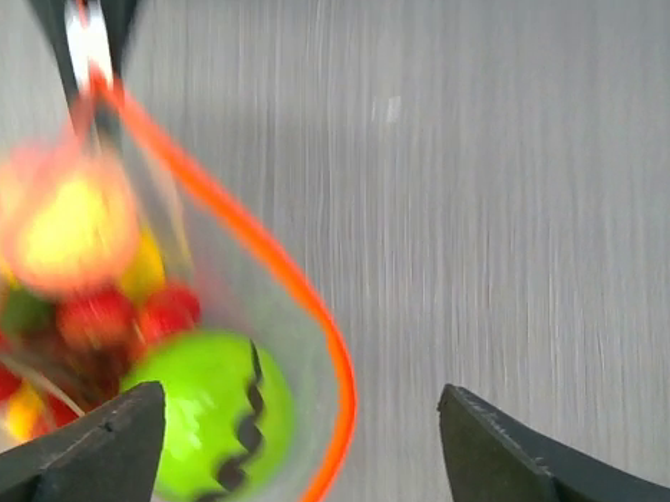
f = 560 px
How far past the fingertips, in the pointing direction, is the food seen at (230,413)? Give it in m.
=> 0.044 m
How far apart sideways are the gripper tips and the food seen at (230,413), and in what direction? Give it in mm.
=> 32 mm to the left
